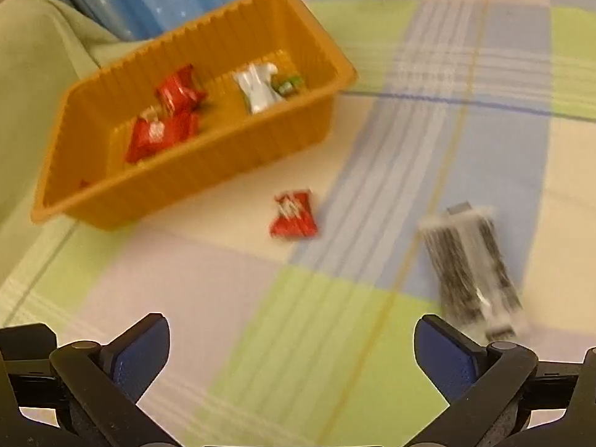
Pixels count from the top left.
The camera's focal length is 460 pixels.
Is the small red snack packet less than 0.05m in width? Write 1 for yes and 0 for no.
1
In the image, is the orange plastic tray at <323, 49> down or up with respect to the small red snack packet?
Up.
